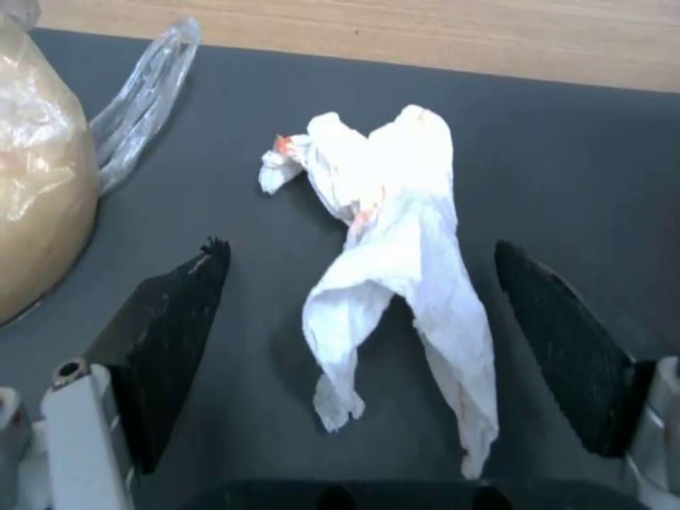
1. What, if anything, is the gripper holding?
The gripper is holding nothing, as its jaws are open.
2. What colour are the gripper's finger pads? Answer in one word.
Black
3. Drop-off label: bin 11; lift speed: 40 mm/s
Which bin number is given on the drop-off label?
Bin 11
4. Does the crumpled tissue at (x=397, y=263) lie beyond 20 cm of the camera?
no
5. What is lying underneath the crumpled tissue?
The crumpled tissue is lying on a dark mat.
